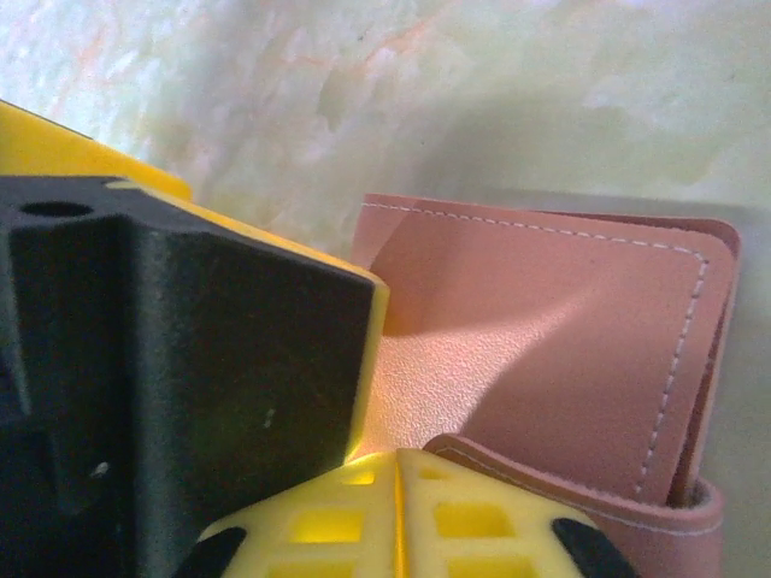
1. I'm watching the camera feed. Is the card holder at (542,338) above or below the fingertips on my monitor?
above
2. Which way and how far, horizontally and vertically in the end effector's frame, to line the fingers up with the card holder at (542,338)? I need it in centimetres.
2.7cm right and 2.7cm up
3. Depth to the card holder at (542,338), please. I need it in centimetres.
8.8cm
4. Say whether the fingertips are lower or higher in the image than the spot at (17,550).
higher
